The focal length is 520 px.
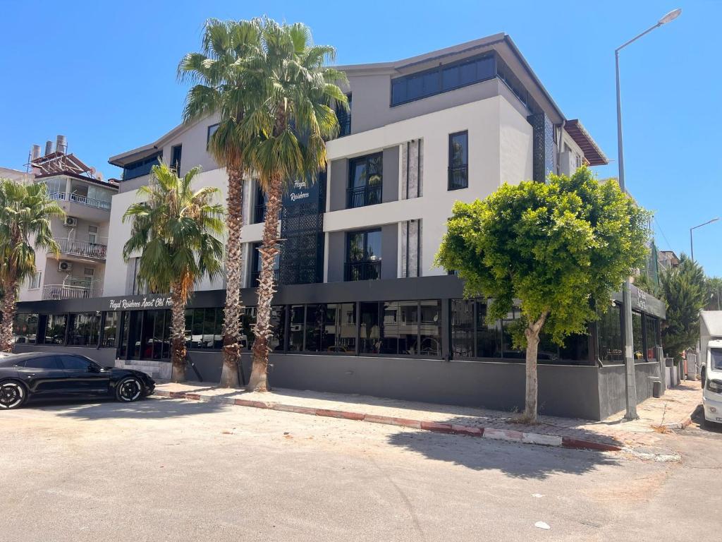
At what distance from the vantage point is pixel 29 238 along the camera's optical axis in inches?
1260

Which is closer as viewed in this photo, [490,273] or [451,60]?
[490,273]

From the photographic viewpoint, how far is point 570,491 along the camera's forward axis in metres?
6.84

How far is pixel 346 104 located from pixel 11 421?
43.9ft

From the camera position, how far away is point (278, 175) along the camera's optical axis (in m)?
17.0

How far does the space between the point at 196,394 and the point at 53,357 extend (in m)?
4.41

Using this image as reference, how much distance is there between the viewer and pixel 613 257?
10.4 metres

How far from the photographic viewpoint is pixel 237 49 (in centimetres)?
1769

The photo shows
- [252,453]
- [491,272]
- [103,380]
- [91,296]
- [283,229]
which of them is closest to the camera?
[252,453]

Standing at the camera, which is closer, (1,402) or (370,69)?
(1,402)

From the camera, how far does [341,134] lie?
20.7 meters

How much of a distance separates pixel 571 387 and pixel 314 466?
8.00m

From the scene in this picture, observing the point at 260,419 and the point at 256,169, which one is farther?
the point at 256,169

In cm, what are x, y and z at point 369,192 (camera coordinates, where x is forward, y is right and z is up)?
(1944, 30, 291)

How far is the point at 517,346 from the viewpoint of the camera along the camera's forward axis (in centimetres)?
1225

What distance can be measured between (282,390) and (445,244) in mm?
8969

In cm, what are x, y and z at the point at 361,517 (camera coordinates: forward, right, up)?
(540, 0, -254)

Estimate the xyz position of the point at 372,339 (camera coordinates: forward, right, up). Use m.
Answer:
(17.19, 0.38, -2.25)

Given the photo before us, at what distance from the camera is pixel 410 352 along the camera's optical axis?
53.4 feet

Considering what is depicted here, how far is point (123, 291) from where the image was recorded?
1071 inches

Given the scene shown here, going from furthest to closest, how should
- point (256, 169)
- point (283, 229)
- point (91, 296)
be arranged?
point (91, 296)
point (283, 229)
point (256, 169)

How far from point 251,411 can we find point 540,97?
15.8 m

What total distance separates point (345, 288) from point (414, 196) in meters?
4.00
